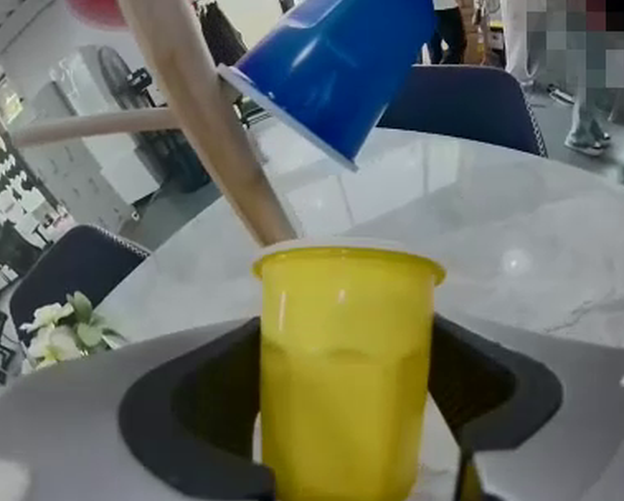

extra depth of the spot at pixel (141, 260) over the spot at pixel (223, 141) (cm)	37.2
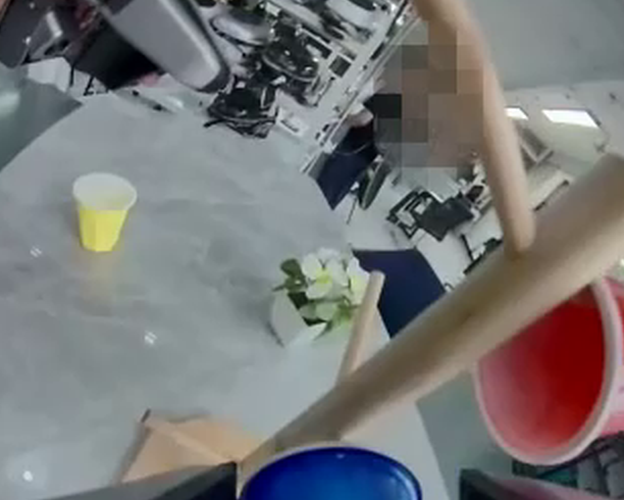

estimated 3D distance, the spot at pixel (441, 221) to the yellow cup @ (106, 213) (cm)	388.2
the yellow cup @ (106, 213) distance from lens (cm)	32.5
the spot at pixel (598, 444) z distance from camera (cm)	152.1
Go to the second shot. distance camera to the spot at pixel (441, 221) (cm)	372.0
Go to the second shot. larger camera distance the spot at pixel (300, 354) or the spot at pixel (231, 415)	spot at pixel (300, 354)
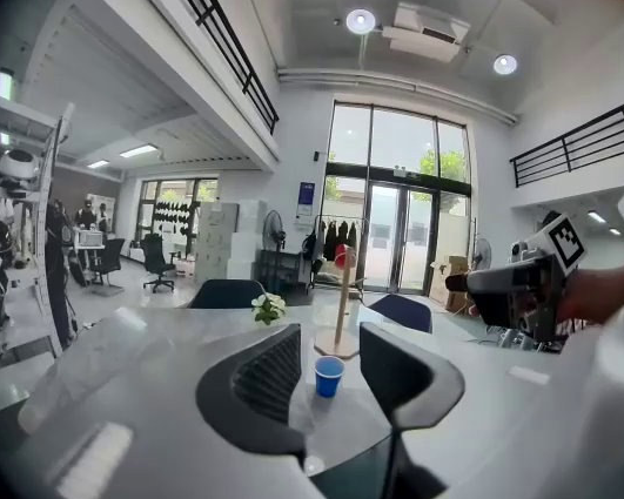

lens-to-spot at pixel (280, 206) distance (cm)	354.9
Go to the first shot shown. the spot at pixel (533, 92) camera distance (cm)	150.6
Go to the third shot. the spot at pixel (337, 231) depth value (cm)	328.9
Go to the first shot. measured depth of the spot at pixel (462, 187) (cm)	28.4
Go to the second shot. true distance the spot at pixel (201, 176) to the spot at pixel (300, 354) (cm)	42.2
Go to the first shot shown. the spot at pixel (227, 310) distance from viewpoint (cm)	30.0
